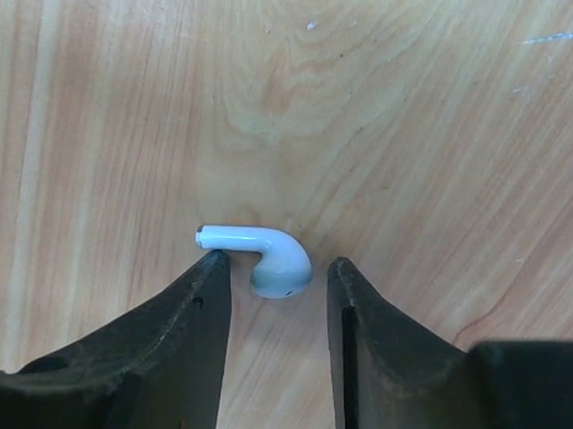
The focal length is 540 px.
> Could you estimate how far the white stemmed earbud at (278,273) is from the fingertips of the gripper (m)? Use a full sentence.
Measured from the fingertips, the white stemmed earbud at (278,273) is 0.003 m away.
